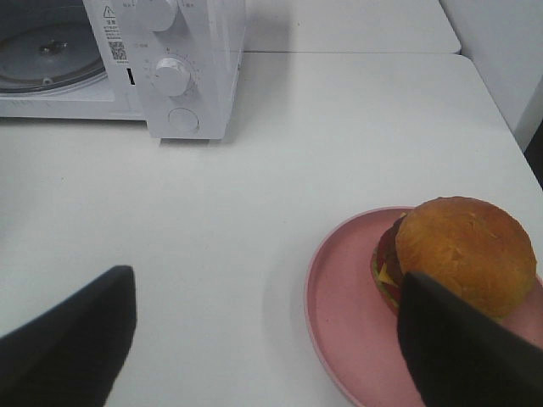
Question: Lateral offset, tool tip to the pink plate at pixel (x=348, y=315), in mm?
Answer: Right 68 mm.

Question: Which way is the burger at pixel (x=462, y=254) from the gripper, left or right?
Answer: Right.

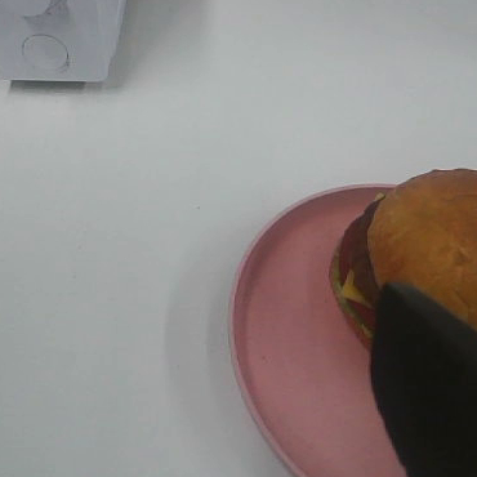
Question: Lateral offset, tool tip to the burger at pixel (x=469, y=249), in mm?
Answer: Right 136 mm.

Question: Which way is the pink plate at pixel (x=295, y=335) from the gripper, left or right?
Answer: Right.

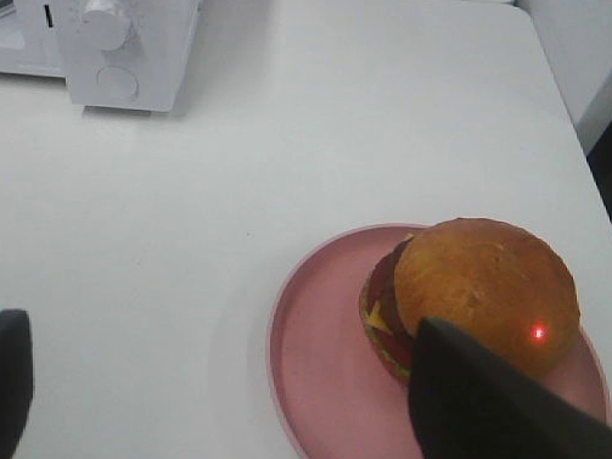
Question: Lateral offset, tool tip to the pink plate at pixel (x=325, y=380), in mm?
Answer: Right 65 mm.

Question: Which way is the burger at pixel (x=477, y=295) from the gripper, left or right?
Answer: Right.

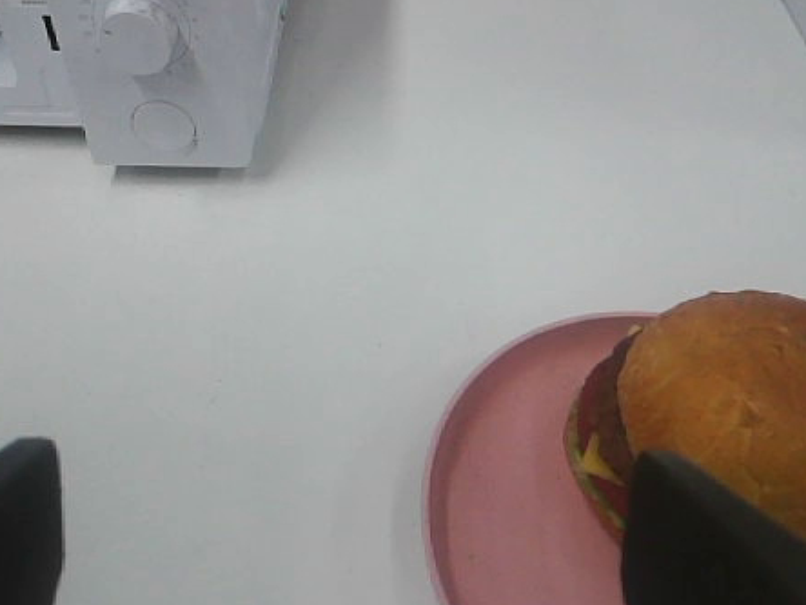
Question: Lateral offset, tool tip to the burger at pixel (x=761, y=416), in mm?
Answer: Right 135 mm.

Question: Which way is the pink plate at pixel (x=498, y=544) from the gripper, left or right?
Answer: Right.

